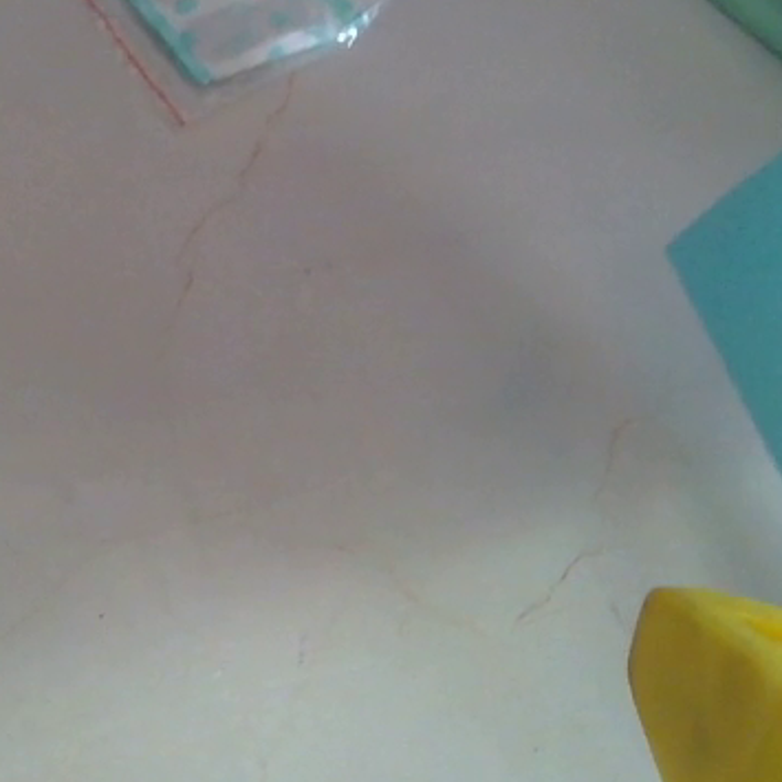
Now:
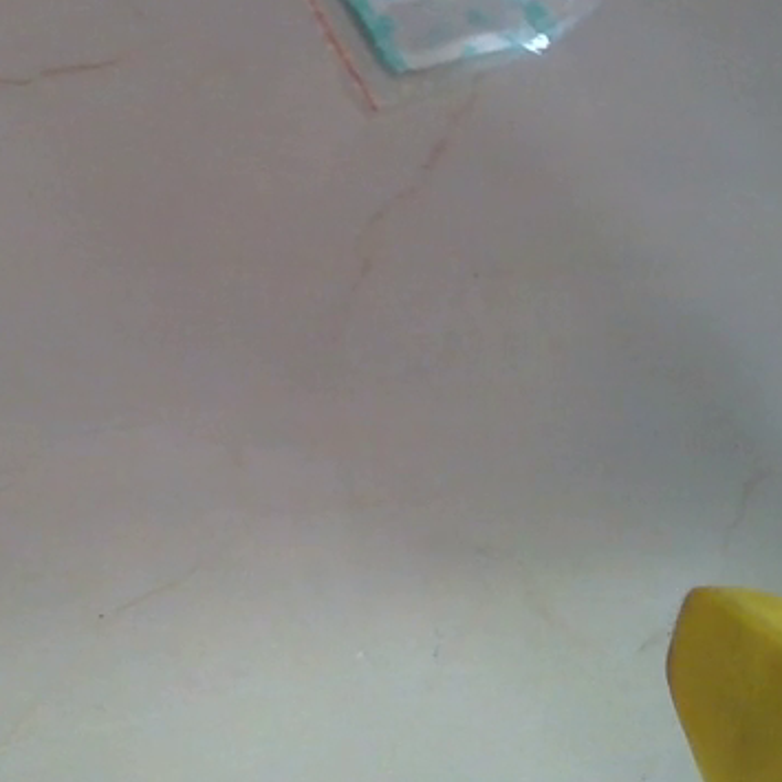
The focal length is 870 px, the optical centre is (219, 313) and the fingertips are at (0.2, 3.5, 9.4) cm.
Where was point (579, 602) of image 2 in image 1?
[450, 583]
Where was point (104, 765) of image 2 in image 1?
out of view
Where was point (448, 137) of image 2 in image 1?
[263, 140]
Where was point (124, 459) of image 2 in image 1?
out of view
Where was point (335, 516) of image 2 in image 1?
[180, 536]
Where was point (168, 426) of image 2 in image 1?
out of view
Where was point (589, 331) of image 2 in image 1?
[430, 310]
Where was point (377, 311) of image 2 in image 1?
[205, 323]
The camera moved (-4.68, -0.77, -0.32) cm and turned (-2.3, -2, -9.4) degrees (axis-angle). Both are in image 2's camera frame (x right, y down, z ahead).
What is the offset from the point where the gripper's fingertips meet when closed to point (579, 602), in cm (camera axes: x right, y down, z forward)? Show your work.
Same point in image 1: (450, 583)
Lens distortion: small
Corrected for the turn = (450, 583) rotated by (2.3, 2, 9.4) degrees = (435, 584)
Disparity in x = 435 - 579 = -144 px
Pixels from centre = 435 - 219 = 216 px
Depth = (focal length * move right - pixels from centre * move ahead) / disparity = (870 * (-4.68) - 216 * (-0.32)) / (-144) = (-4071.6 - (-69.12)) / (-144) = -4002.48 / (-144) = 27.8 cm
Right of the camera = (x - centre x) * depth / focal length = (579 - 219) * 27.8 / 870 = 11.5 cm
Down from the camera = (y - centre y) * depth / focal length = (602 - 313) * 27.8 / 870 = 9.2 cm
Offset = (right, down, depth) - fingertips = (11.5, 9.2, 27.8) - (0.2, 3.5, 9.4) = (11.3, 5.7, 18.4) cm
Between the fingers? no
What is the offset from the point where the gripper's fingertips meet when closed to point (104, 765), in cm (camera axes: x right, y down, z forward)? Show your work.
Same point in image 1: out of view, so can't triangulate
Depth by eye ~ 21.2 cm
Right of the camera = (x - centre x) * depth / focal length = (104 - 219) * 21.2 / 870 = -2.8 cm
Down from the camera = (y - centre y) * depth / focal length = (765 - 313) * 21.2 / 870 = 11.0 cm
Offset = (right, down, depth) - fingertips = (-2.8, 11.0, 21.2) - (0.2, 3.5, 9.4) = (-3.0, 7.5, 11.8) cm
Between the fingers? no
